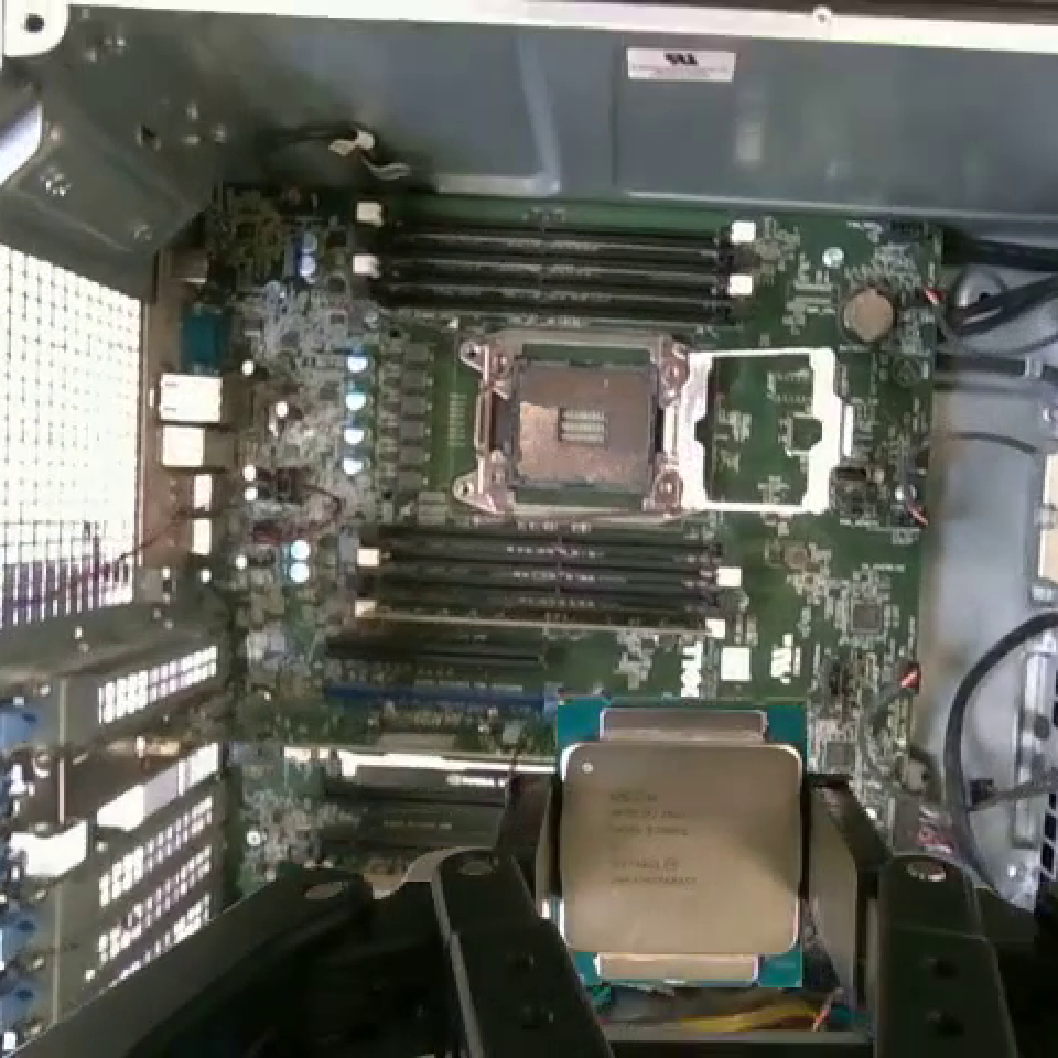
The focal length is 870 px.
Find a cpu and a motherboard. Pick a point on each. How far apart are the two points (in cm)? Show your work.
Cpu: at (682, 847), depth ≈ 15.4 cm
Motherboard: at (569, 554), depth ≈ 36.0 cm
Gap across the image ≈ 5.7 cm
Depth gap = 36.0 - 15.4 = 20.6 cm
Distance = sqrt(gap across the image^2 + depth gap^2) = sqrt(5.7^2 + 20.6^2) = 21.4 cm
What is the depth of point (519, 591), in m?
0.36
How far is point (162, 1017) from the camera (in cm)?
7.9
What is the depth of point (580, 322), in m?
0.36
